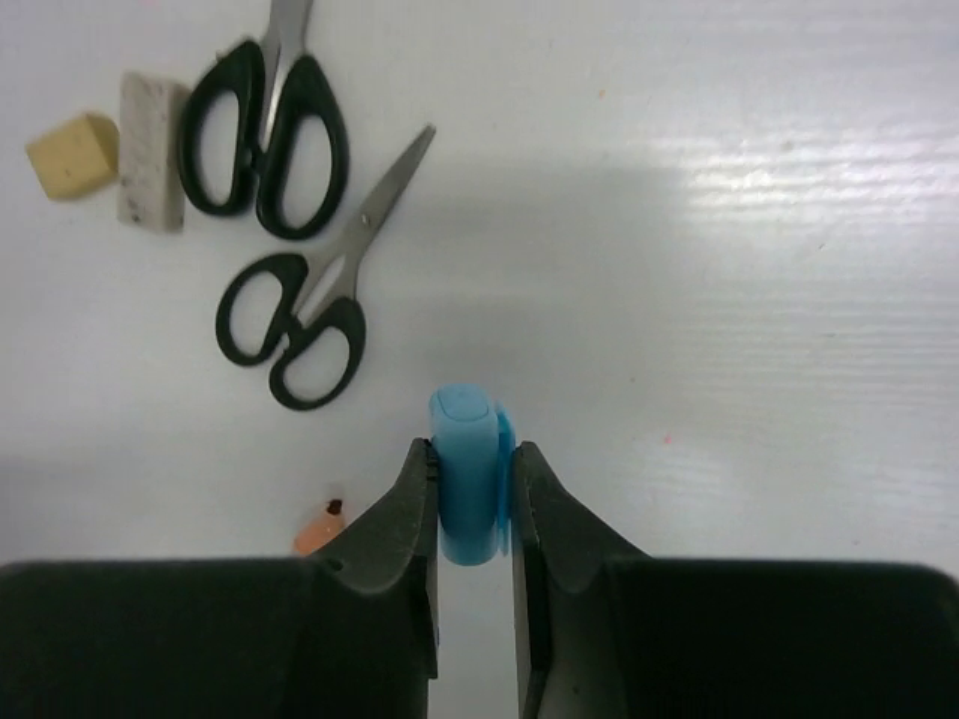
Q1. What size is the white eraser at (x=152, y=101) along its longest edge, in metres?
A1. 0.052 m

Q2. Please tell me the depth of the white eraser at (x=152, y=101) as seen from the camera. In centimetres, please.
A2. 20.3 cm

